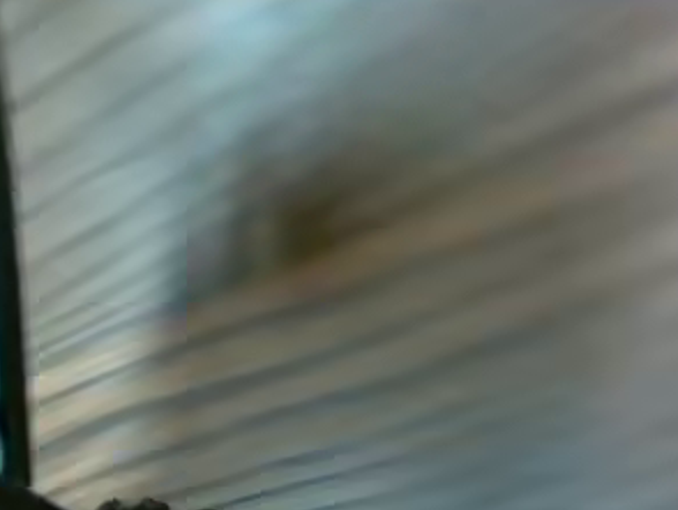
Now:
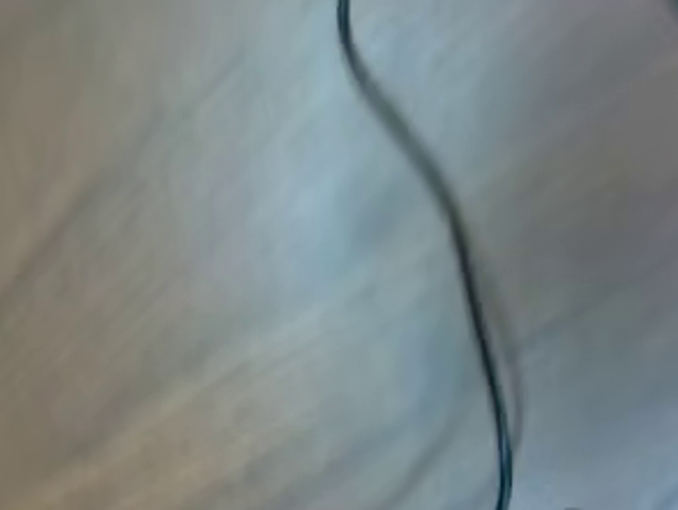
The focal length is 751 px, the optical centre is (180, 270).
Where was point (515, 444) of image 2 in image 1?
out of view
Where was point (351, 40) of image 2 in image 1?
out of view
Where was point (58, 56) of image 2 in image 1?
out of view
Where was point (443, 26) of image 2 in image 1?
out of view
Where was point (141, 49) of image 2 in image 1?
out of view
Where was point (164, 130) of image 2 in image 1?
out of view
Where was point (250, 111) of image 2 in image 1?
out of view
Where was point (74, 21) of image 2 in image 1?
out of view
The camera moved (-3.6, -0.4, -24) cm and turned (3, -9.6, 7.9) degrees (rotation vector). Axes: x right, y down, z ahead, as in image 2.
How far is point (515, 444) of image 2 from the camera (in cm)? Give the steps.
Same point in image 1: out of view, so can't triangulate
Depth by eye ≈ 35.3 cm
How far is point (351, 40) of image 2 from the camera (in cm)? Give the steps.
Same point in image 1: out of view, so can't triangulate
Depth by eye ≈ 34.6 cm
